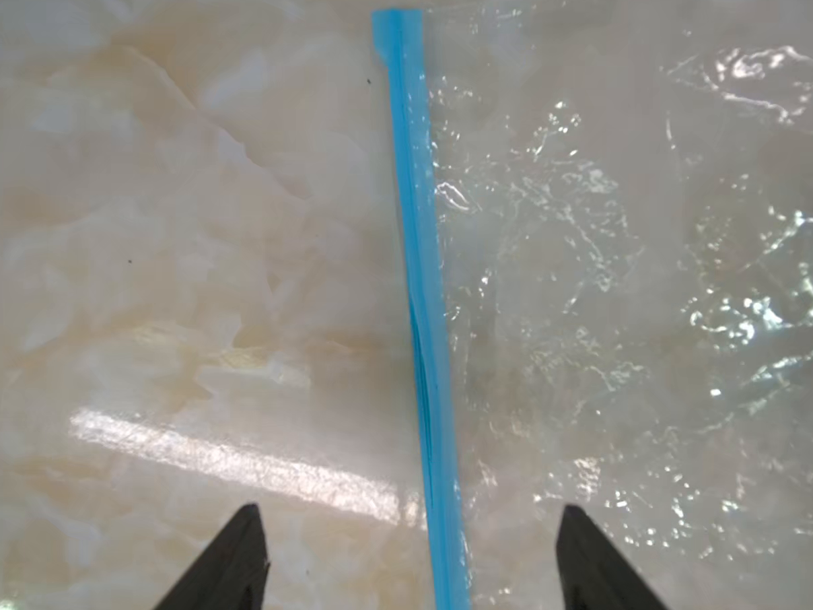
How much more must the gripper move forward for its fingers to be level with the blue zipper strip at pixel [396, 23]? 3.8in.
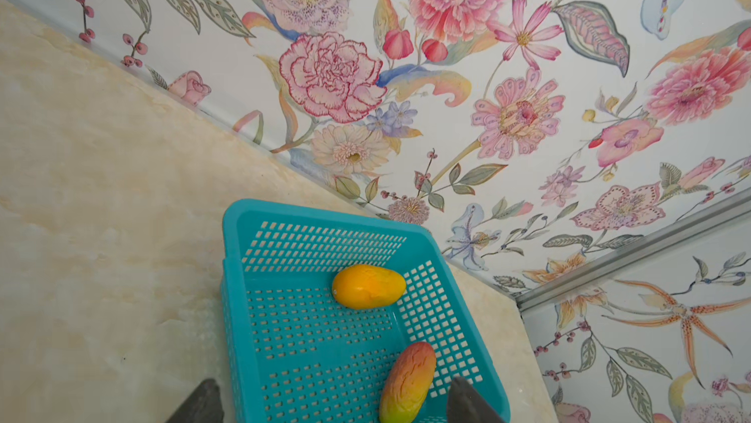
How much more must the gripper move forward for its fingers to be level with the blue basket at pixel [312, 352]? 9.0in.
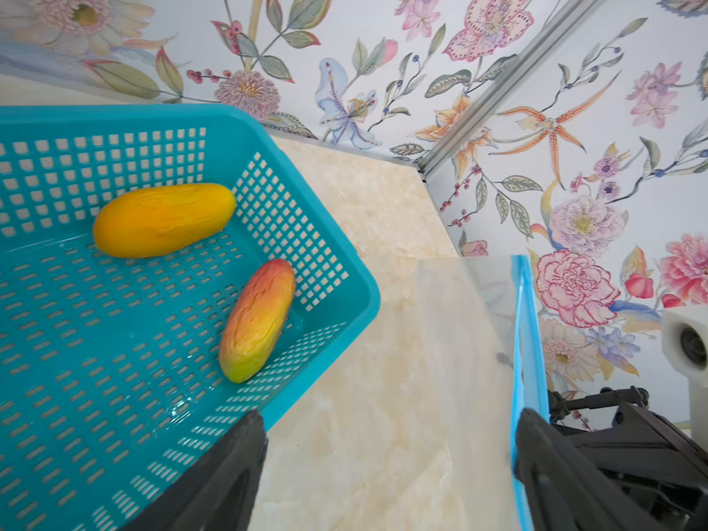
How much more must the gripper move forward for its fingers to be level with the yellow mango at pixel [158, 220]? 7.4in.
